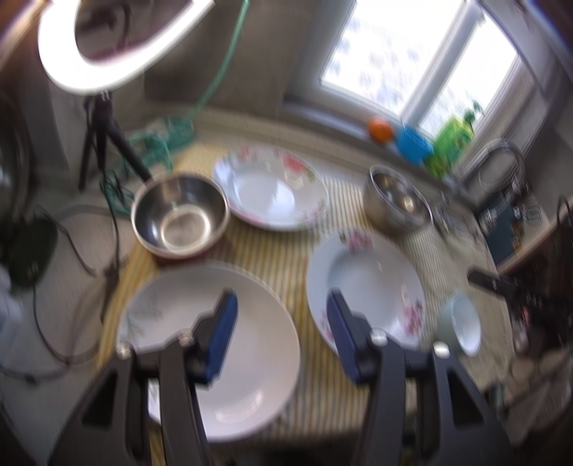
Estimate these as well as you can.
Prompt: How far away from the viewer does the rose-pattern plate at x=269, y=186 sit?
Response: 348 mm

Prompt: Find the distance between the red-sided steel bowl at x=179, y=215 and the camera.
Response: 251 mm

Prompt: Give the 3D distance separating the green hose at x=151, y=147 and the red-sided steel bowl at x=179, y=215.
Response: 226 mm

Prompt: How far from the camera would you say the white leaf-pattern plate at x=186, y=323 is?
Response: 206 mm

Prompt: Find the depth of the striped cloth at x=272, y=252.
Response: 287 mm

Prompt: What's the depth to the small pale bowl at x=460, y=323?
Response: 276 mm

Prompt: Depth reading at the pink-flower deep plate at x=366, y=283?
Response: 294 mm

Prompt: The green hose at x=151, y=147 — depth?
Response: 352 mm

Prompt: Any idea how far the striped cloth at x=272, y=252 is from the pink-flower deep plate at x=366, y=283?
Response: 140 mm

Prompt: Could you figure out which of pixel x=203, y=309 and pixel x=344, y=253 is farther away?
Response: pixel x=344, y=253

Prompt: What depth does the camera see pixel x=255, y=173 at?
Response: 355 mm

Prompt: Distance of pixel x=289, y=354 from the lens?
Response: 197 mm

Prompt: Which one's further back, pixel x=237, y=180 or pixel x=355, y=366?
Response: pixel x=237, y=180

